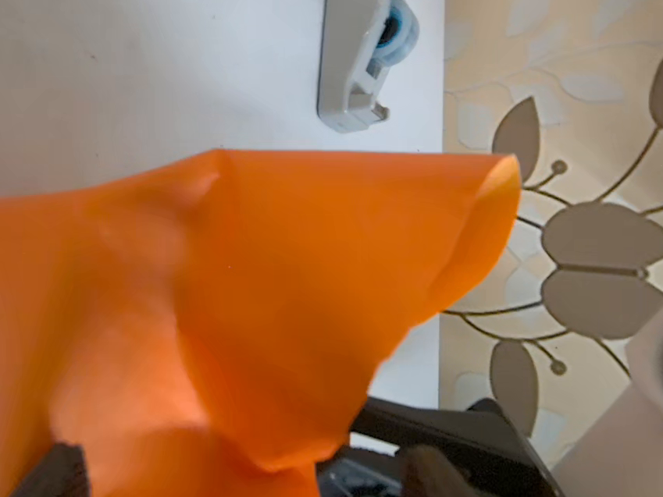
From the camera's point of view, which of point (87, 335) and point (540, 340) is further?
point (540, 340)

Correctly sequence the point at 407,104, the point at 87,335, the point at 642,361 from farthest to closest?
the point at 407,104 > the point at 642,361 > the point at 87,335

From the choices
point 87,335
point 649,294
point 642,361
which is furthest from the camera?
point 649,294

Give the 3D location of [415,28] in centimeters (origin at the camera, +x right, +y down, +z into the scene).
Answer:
(6.5, -16.7, 41.8)

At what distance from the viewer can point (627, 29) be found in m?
0.66

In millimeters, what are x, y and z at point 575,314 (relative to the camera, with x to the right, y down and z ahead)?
(289, 69, 706)

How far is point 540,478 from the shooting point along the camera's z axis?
17.5 centimetres

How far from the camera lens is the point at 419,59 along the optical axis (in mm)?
614

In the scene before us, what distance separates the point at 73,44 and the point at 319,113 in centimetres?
22.4

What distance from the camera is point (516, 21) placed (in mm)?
715

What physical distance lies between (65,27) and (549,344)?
0.67 m

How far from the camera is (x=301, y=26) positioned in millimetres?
392

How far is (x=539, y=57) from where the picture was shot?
70.6 centimetres

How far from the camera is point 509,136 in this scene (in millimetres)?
727

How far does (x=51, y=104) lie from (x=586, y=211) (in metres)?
0.65

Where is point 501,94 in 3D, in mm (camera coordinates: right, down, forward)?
(223, -197, 729)

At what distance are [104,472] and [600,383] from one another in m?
0.70

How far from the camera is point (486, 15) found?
731mm

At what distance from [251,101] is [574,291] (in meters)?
0.52

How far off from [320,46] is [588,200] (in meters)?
0.43

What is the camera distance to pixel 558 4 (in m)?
0.69

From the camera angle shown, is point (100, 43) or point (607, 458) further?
point (100, 43)

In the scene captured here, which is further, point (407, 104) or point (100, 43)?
point (407, 104)
